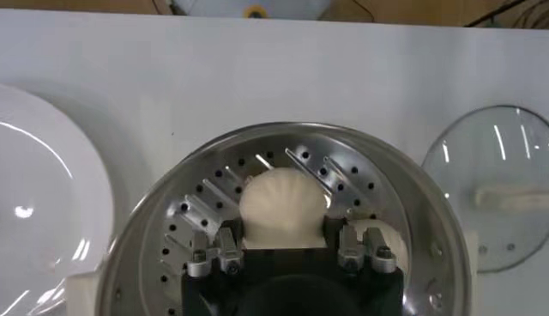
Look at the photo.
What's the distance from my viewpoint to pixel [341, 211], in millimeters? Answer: 293 mm
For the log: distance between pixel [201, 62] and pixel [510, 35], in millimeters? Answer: 501 mm
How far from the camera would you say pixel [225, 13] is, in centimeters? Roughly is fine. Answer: 86 cm
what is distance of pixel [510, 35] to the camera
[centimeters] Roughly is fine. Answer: 46 cm
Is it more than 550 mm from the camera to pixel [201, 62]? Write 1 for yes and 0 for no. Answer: 0
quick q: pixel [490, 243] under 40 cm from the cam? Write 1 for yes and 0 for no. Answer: 0
